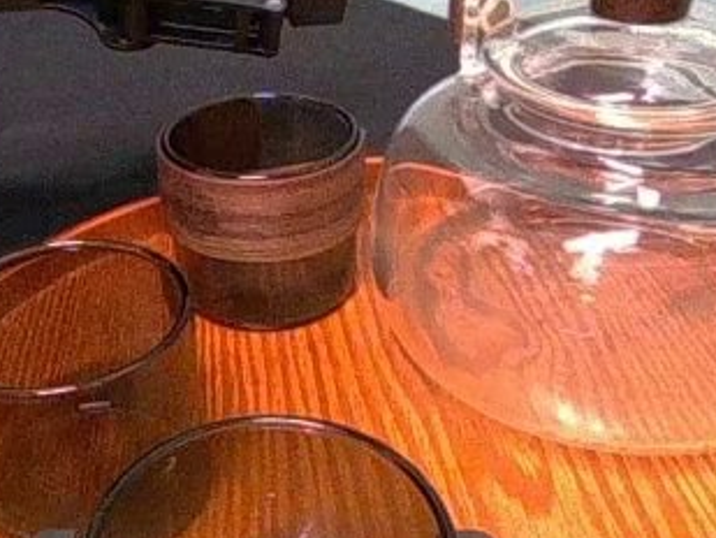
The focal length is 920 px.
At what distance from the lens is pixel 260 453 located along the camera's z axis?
0.609ft

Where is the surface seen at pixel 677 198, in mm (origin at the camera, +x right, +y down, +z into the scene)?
(74, -17, 227)

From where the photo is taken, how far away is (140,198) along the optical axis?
15.59 inches

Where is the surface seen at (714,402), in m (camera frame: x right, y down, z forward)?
(0.087, 0.033, 0.239)

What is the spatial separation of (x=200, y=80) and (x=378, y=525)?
37.8 centimetres

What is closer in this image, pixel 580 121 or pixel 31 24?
pixel 580 121

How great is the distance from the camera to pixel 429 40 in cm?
55.3

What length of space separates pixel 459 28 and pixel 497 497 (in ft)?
0.464

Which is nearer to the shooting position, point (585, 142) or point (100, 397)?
point (100, 397)

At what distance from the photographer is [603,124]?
23.2cm

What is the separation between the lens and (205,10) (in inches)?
10.45

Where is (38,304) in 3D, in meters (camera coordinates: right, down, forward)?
(-0.088, 0.010, 0.243)

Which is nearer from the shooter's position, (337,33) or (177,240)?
(177,240)

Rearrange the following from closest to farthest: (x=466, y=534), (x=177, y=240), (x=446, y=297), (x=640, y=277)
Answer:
(x=466, y=534) < (x=640, y=277) < (x=446, y=297) < (x=177, y=240)

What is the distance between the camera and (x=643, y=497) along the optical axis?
9.67 inches

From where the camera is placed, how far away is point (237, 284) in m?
0.301

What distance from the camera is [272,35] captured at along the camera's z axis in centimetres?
27.1

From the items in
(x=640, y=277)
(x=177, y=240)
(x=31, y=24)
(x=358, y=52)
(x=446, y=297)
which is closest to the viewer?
(x=640, y=277)

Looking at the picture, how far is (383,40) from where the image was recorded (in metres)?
0.556

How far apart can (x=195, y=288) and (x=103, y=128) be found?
0.184 meters

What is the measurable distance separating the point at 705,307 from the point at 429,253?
0.068 metres

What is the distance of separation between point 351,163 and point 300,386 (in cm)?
7.1

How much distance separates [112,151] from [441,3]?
254 mm
